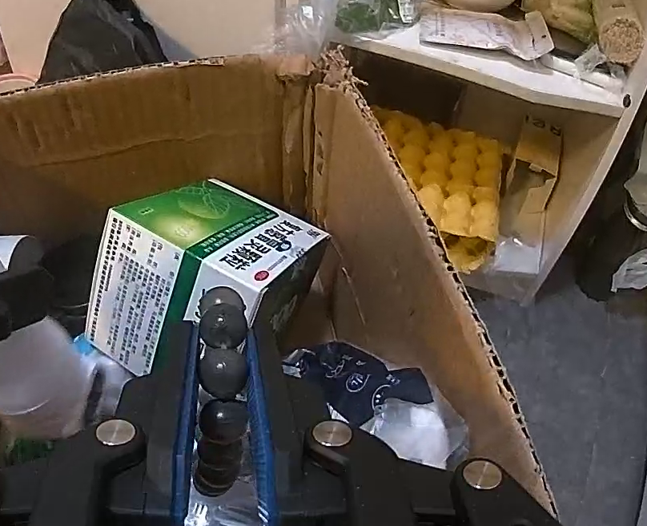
Operator: I want to know how far the grey beads at pixel (222, 377) is from the camera.
A. 18.7 cm
B. 6.1 cm
C. 10.7 cm
D. 32.7 cm
Robot: C
Operator: From where the camera stands, is point (391, 108) or the carton at pixel (174, 273) closer?
A. the carton at pixel (174, 273)
B. point (391, 108)
Robot: A
Operator: What is the direct line distance between point (552, 349) and the cardboard box at pixel (414, 247)?
A. 39.0 cm
B. 171.8 cm
C. 81.8 cm
Robot: C
Operator: Does point (200, 99) or point (436, 278) sit farther from the camera?
A. point (200, 99)
B. point (436, 278)
Robot: A
Operator: Looking at this photo, what's the depth of the cardboard box at pixel (414, 247)?
A. 47.7 cm
B. 28.8 cm
C. 17.4 cm
D. 10.5 cm
Robot: C
